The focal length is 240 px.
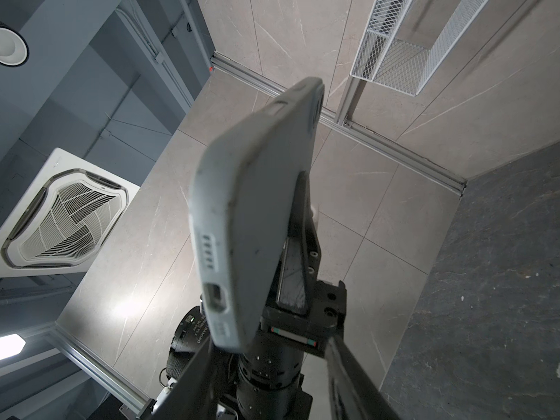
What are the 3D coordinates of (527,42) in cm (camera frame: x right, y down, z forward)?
(40.2, -25.4, 39.4)

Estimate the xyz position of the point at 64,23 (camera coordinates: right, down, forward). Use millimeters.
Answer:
(-1399, -1135, 1492)

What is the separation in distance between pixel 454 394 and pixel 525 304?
0.597 feet

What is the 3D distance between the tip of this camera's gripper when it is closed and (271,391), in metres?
0.117

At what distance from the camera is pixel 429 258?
737 millimetres

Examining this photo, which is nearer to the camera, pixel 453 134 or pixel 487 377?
pixel 487 377

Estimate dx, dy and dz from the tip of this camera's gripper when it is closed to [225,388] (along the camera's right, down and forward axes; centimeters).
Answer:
(-4.6, 9.8, 11.4)

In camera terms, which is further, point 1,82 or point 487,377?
point 1,82

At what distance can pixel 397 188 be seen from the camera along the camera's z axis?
781 millimetres

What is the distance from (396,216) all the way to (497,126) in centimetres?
31.9

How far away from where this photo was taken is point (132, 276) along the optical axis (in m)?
0.763

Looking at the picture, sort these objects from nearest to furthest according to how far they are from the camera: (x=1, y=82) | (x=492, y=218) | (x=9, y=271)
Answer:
(x=492, y=218) < (x=1, y=82) < (x=9, y=271)

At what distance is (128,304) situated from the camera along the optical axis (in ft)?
2.452

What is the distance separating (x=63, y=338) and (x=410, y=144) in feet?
4.017

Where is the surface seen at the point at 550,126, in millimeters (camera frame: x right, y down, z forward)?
(536, -155, 483)

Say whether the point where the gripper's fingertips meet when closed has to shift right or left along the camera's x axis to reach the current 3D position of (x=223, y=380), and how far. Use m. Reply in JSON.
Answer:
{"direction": "left", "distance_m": 0.044}

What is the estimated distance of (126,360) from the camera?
71.5cm

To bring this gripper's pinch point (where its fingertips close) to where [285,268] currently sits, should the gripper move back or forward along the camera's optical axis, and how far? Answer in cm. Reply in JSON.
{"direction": "forward", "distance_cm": 4.5}

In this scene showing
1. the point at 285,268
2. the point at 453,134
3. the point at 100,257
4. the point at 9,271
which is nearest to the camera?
the point at 285,268

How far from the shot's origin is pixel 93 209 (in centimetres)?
201.4

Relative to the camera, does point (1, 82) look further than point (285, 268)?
Yes

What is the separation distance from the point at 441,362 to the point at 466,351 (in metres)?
0.058

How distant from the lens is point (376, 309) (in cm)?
71.8

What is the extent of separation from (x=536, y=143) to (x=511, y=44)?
9.42 inches

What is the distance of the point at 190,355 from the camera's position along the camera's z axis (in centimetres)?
20.5

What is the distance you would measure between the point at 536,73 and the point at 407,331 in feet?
1.846

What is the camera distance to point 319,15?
0.531 meters
